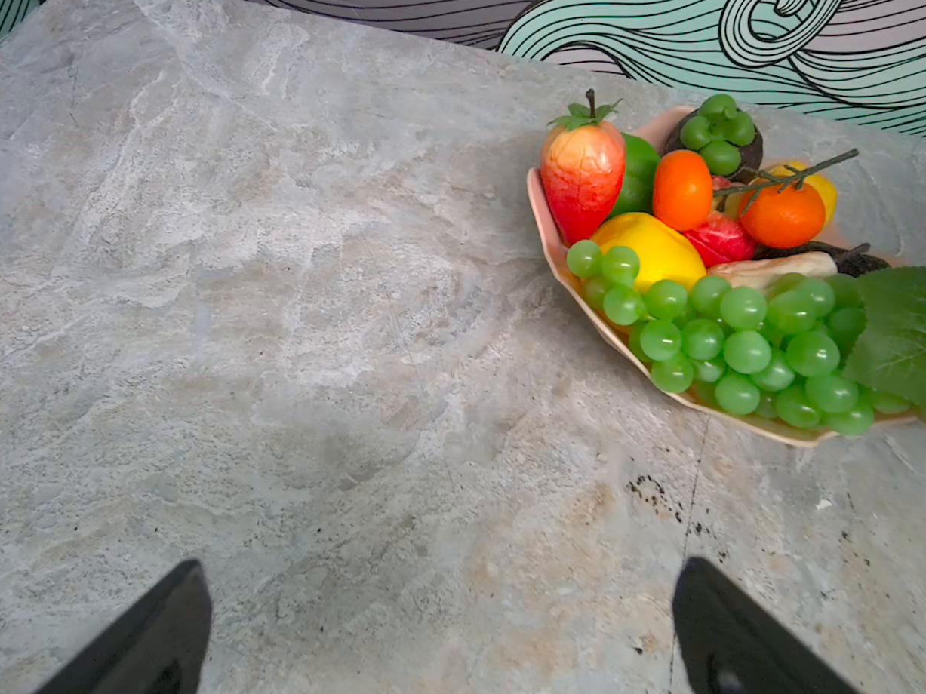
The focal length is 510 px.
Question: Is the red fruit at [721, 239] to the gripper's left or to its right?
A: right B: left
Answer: A

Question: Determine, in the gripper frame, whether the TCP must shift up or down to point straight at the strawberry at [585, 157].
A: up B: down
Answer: A

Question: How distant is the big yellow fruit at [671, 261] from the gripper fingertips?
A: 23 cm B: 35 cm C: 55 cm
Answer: A

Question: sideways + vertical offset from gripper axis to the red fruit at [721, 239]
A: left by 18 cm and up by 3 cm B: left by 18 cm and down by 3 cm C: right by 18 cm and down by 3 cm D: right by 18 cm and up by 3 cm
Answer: C

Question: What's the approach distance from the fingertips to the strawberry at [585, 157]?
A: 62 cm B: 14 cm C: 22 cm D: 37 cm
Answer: C

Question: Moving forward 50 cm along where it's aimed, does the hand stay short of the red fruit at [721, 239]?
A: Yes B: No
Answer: B

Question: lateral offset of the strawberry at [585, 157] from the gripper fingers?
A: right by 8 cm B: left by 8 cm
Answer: A

